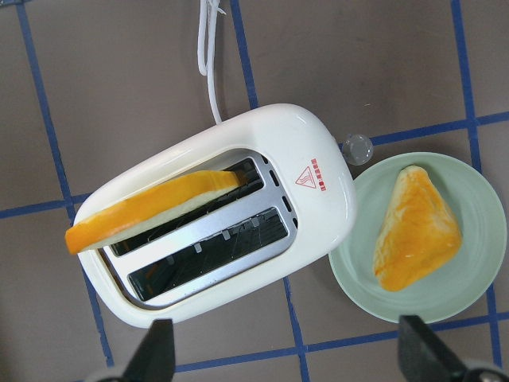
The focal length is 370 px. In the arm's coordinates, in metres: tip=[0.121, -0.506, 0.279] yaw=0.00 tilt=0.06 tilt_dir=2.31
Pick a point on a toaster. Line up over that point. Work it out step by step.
Toaster: pixel (257, 234)
Spot straight below the gripper: (278, 255)
Offset right in the image ≈ -0.017 m
Offset up in the image ≈ 0.014 m
Image right, in the arm's axes = (cos(yaw), sin(yaw)) = (cos(0.00), sin(0.00)) = (1.000, 0.000)
Image up, in the arm's axes = (-sin(yaw), cos(yaw)) = (0.000, 1.000)
Move = offset right × image right + offset up × image up = -0.017 × (1.000, 0.000) + 0.014 × (0.000, 1.000) = (-0.017, 0.014) m
Target = tip + move = (0.121, -0.506) + (-0.017, 0.014) = (0.104, -0.492) m
Length of the move = √((-0.017)² + 0.014²) = 0.022 m
Lined up already (within 0.02 m)? 0.022 ≥ 0.02, so no
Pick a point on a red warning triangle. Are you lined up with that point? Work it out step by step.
Red warning triangle: pixel (306, 179)
Spot straight below the gripper: (278, 255)
Offset right in the image ≈ 0.021 m
Offset up in the image ≈ 0.058 m
Image right, in the arm's axes = (cos(yaw), sin(yaw)) = (cos(0.00), sin(0.00)) = (1.000, 0.000)
Image up, in the arm's axes = (-sin(yaw), cos(yaw)) = (0.000, 1.000)
Move = offset right × image right + offset up × image up = 0.021 × (1.000, 0.000) + 0.058 × (0.000, 1.000) = (0.021, 0.058) m
Target = tip + move = (0.121, -0.506) + (0.021, 0.058) = (0.142, -0.448) m
Length of the move = √(0.021² + 0.058²) = 0.062 m
Lined up (within 0.02 m)? 0.062 ≥ 0.02, so no
